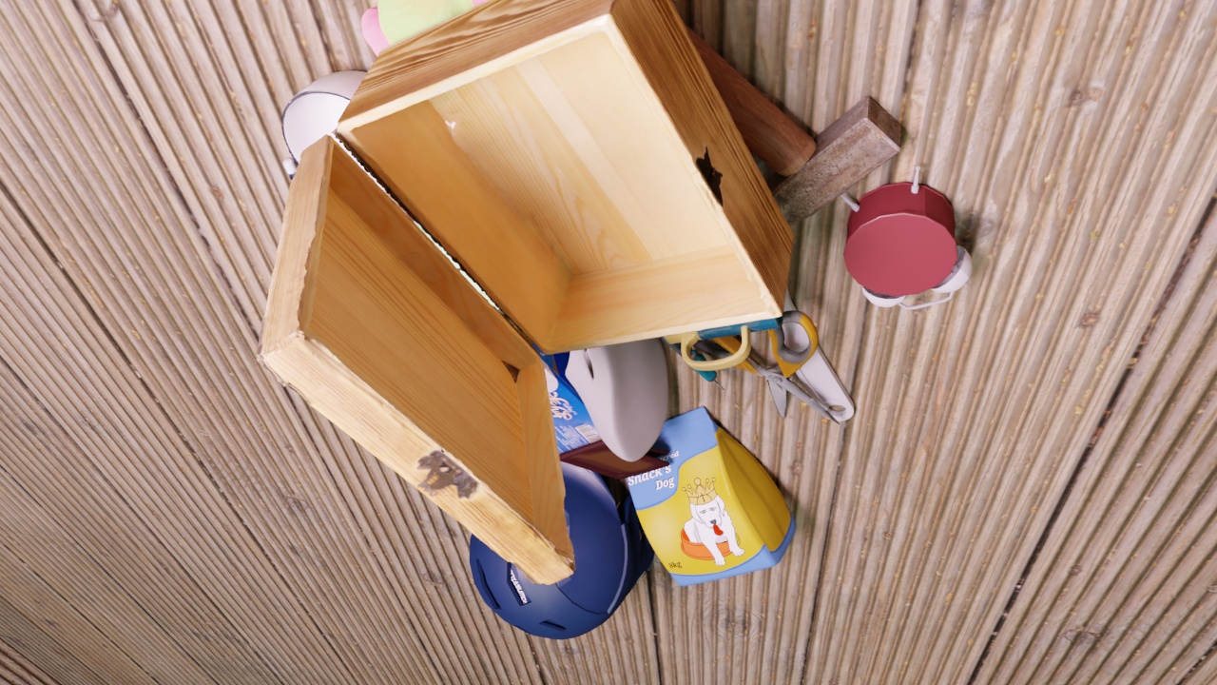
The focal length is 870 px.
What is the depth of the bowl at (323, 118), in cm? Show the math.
Edge pixels: (365, 72), (284, 166)
True size parallel to the image plane ≈ 11.5 cm
Size in pixels = √((365 − 284)² + (166 − 72)²) = 124 px
Depth = focal length × true size ÷ size in pixels = 870 × 11.5 ÷ 124 = 80.7 cm
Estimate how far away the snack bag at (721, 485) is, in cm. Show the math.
Edge pixels: (669, 419), (765, 568)
True size parallel to the image plane ≈ 22.0 cm
Size in pixels = √((765 − 669)² + (568 − 419)²) = 177 px
Depth = focal length × true size ÷ size in pixels = 870 × 22.0 ÷ 177 = 108.1 cm
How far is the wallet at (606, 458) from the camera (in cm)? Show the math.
Edge pixels: (565, 451), (662, 467)
True size parallel to the image plane ≈ 11.6 cm
Size in pixels = √((662 − 565)² + (467 − 451)²) = 98 px
Depth = focal length × true size ÷ size in pixels = 870 × 11.6 ÷ 98 = 103.0 cm
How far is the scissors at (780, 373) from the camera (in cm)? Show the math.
Edge pixels: (681, 343), (853, 413)
True size parallel to the image plane ≈ 19.5 cm
Size in pixels = √((853 − 681)² + (413 − 343)²) = 186 px
Depth = focal length × true size ÷ size in pixels = 870 × 19.5 ÷ 186 = 91.2 cm
